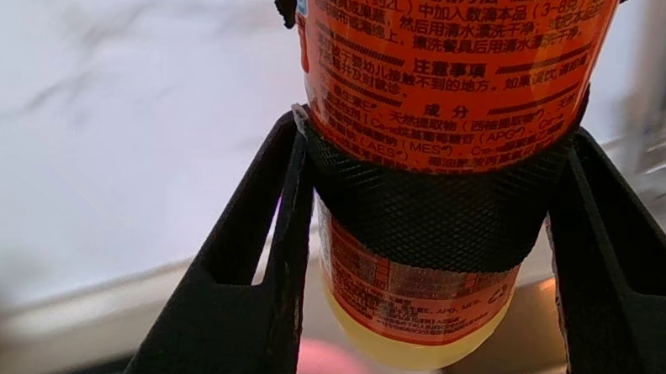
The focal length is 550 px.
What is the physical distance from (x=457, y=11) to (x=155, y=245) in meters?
0.55

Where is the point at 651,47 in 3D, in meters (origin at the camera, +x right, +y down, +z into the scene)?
(0.290, -0.127, 0.468)

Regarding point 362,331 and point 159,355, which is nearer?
point 159,355

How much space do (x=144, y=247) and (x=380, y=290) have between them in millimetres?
501

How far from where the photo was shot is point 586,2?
0.08 metres

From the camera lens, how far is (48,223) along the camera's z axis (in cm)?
53.3

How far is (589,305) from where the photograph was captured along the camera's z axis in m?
0.09

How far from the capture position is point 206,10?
0.39 m

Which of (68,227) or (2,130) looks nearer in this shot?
(2,130)

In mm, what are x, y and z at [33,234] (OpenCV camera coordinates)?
(-284, 44, 542)

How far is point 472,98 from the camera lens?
0.09m

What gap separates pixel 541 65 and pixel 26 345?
72.2cm

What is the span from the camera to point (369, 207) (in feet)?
0.35

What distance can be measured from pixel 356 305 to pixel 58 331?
625 millimetres

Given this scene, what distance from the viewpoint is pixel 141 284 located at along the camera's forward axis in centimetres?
62.5

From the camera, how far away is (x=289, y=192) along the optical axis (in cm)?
10.9

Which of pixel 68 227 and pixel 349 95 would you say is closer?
pixel 349 95
